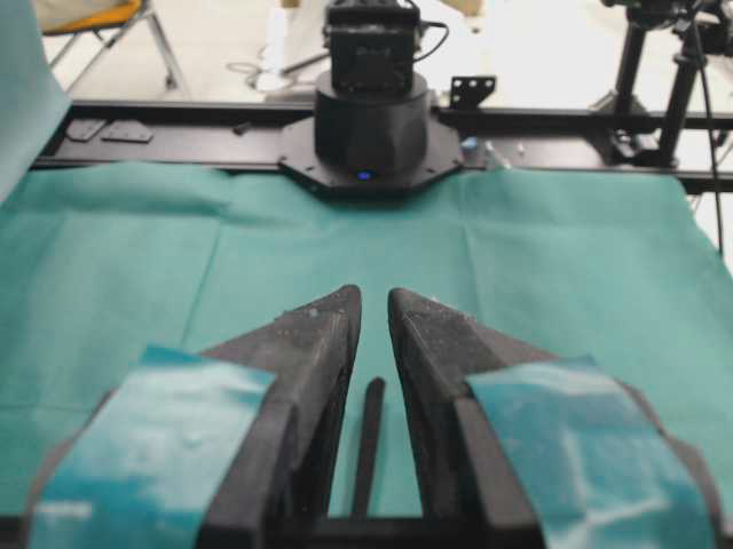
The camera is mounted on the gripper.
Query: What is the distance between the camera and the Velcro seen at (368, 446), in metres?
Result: 0.463 metres.
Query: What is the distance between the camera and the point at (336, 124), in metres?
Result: 0.732 metres.
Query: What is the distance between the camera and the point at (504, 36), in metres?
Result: 2.950 metres.
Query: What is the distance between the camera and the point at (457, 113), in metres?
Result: 0.901 metres.
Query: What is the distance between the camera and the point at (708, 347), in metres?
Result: 0.558 metres.
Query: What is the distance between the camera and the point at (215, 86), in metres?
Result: 2.580 metres.
